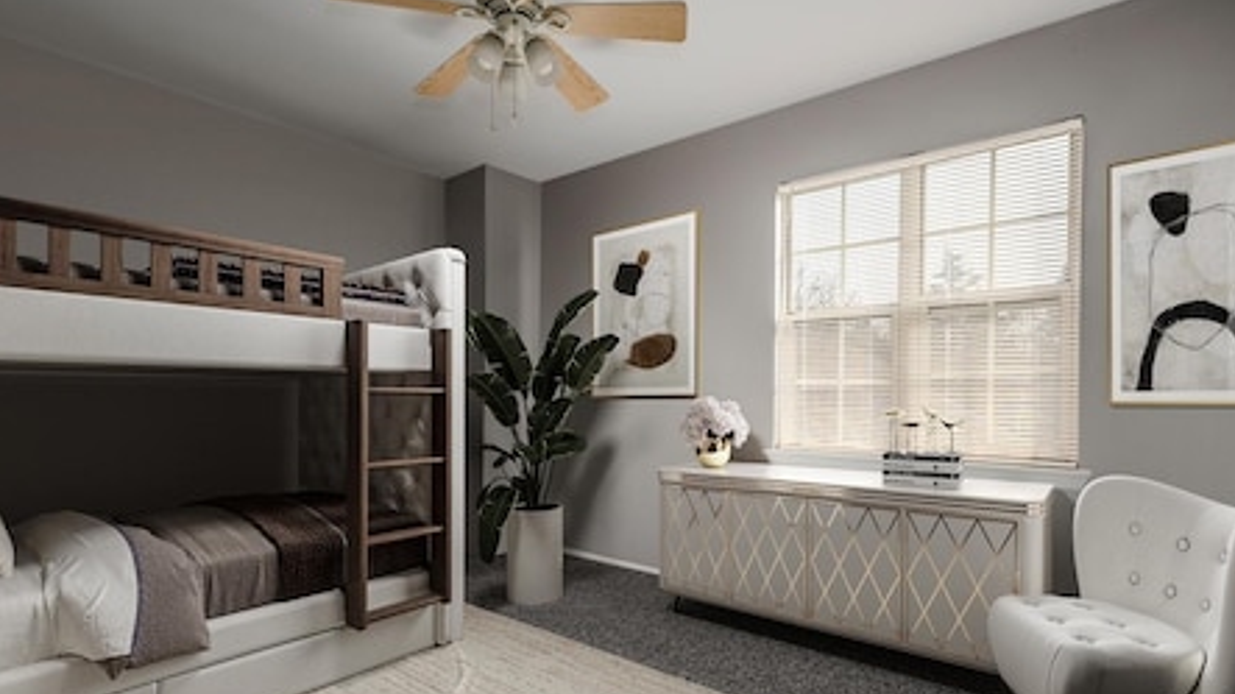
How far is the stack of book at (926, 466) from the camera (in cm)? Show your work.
Edges: (881, 467), (963, 470)
Actual span ≈ 34.6 cm
Span in pixels = √((963 - 881)² + (470 - 467)²) = 82 px
Focal length ≈ 630 px
Depth = focal length · actual span / span in pixels = 630 · 34.6 / 82 = 265.8 cm
